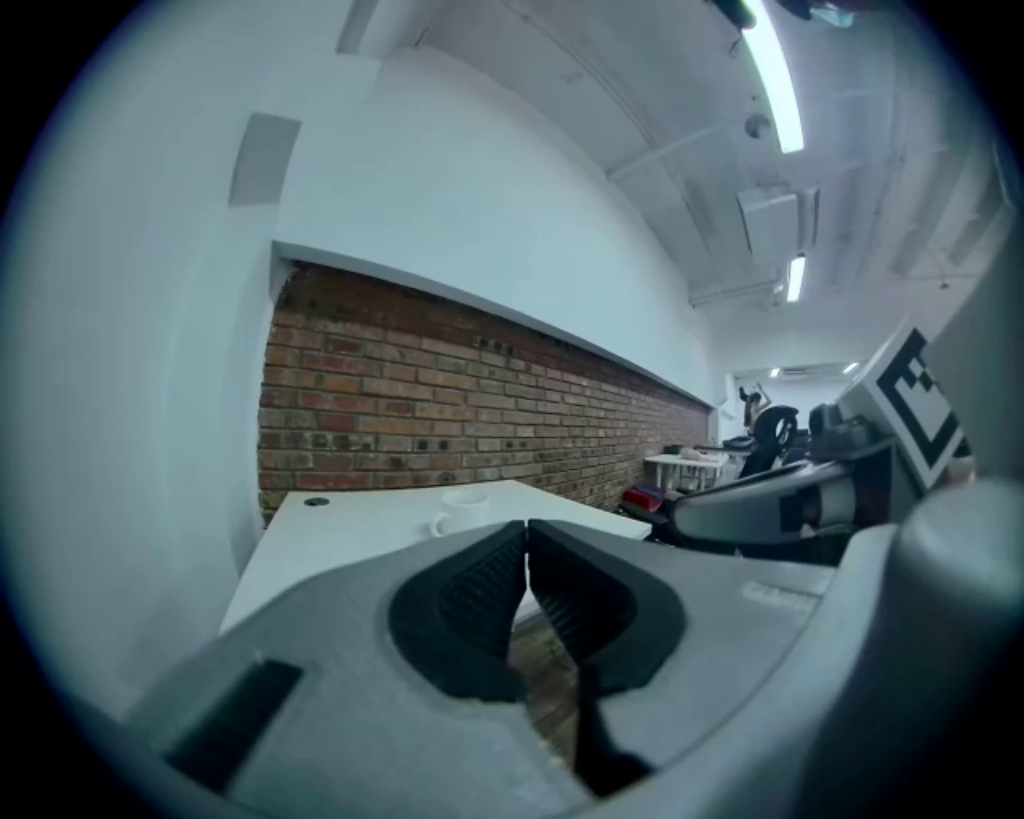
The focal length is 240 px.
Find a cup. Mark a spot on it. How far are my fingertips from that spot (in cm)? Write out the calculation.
Where the fingertips would meet: pixel (532, 520), depth: about 11.0 cm
Cup: pixel (464, 507), depth: about 43.2 cm
Ahead = object depth - fingertip depth = 43.2 - 11.0 = 32.2 cm
Right of the fingertips: about -10.4 cm
Down from the fingertips: about 13.2 cm
Total distance = sqrt(ahead^2 + right^2 + down^2) = sqrt(32.2^2 + (-10.4)^2 + 13.2^2) = 36.3 cm
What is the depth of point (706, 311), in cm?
299.3
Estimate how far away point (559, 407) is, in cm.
120.2
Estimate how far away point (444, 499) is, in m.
0.46
